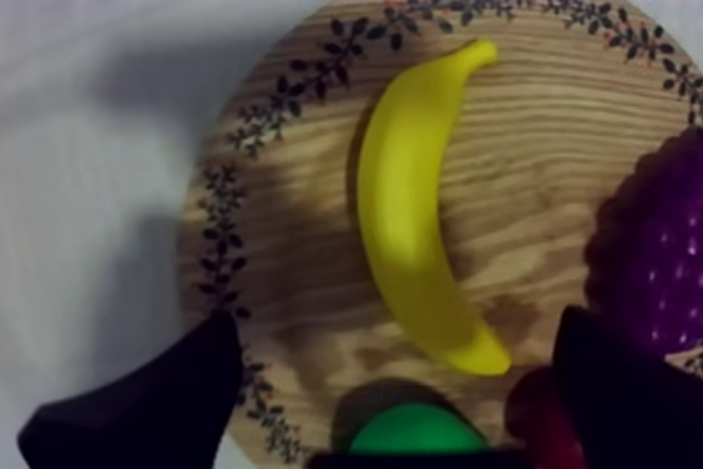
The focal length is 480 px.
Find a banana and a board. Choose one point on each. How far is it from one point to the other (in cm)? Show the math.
Banana: pixel (416, 238), depth ≈ 19.2 cm
Board: pixel (536, 187), depth ≈ 23.6 cm
Gap across the image ≈ 6.8 cm
Depth gap = 23.6 − 19.2 = 4.4 cm
Distance = √(gap across the image² + depth gap²) = √(6.8² + 4.4²) = 8.1 cm
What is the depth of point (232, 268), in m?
0.216
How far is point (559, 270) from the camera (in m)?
0.244
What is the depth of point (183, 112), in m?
0.210
